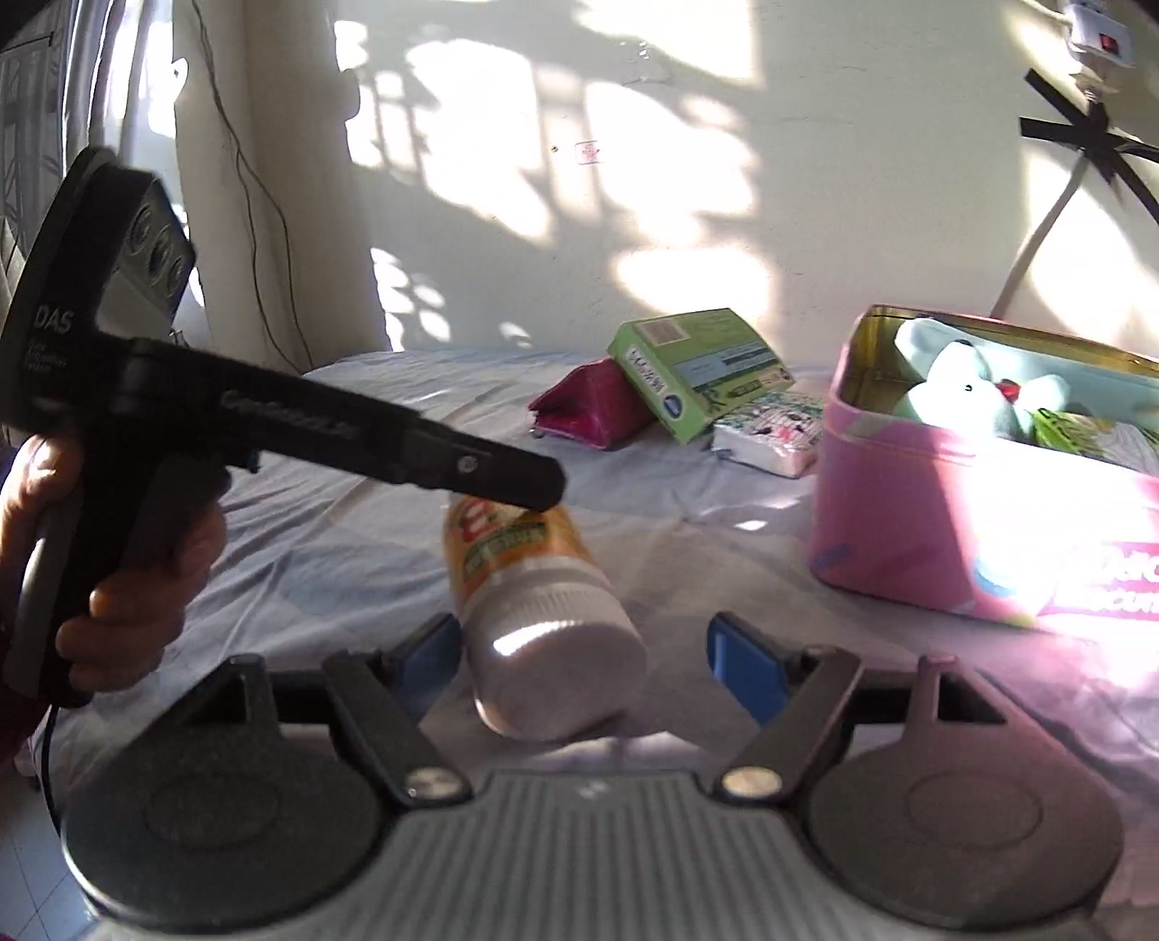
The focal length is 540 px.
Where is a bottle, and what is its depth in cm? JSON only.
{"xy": [557, 658], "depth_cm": 12.3}
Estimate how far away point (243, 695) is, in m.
0.072
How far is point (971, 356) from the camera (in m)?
0.220
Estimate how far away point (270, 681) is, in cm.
7.4
